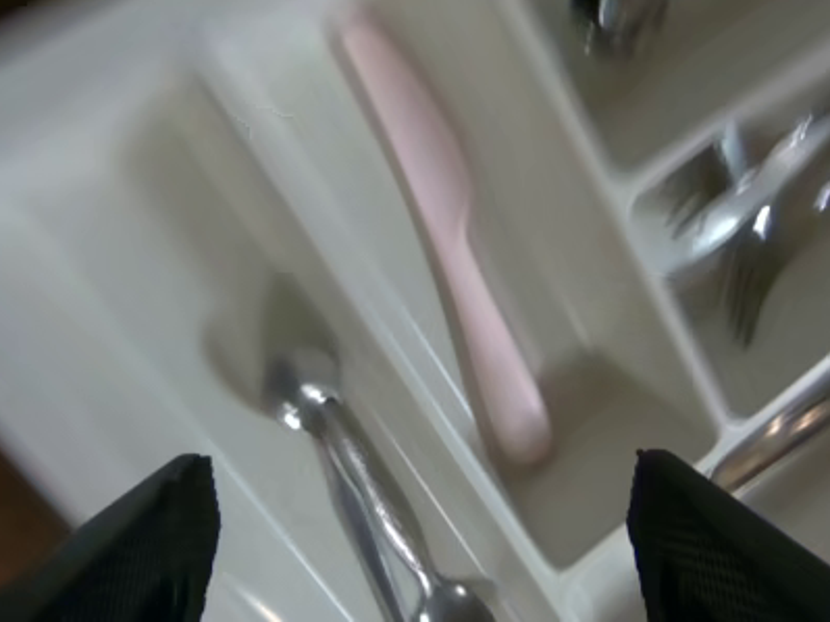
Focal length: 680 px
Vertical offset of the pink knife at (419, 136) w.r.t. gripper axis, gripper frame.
0.6 cm up
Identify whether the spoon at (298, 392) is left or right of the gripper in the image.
left
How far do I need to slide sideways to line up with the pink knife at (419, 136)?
0.3 cm left
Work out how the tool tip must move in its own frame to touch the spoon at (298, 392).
4.5 cm left, 7.6 cm down, 11.8 cm forward
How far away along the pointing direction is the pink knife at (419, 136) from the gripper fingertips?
15.2 cm
